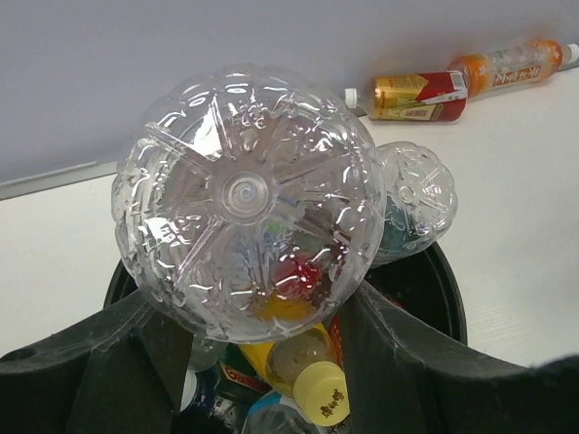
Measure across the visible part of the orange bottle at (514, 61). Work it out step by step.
True size ≈ 5.7 cm
Opposite edges: (511, 48), (520, 83)
Size in the image = sqrt((520 - 511)^2 + (83 - 48)^2) = 36 px
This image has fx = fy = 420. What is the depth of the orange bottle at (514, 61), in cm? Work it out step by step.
Depth = focal length * true size / size in the image = 420 * 5.7 / 36 = 66.5 cm
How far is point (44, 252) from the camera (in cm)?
59.5
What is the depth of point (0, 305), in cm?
56.1
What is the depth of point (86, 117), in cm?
59.0
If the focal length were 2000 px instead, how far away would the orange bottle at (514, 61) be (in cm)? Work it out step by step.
Depth = focal length * true size / size in the image = 2000 * 5.7 / 36 = 316.7 cm
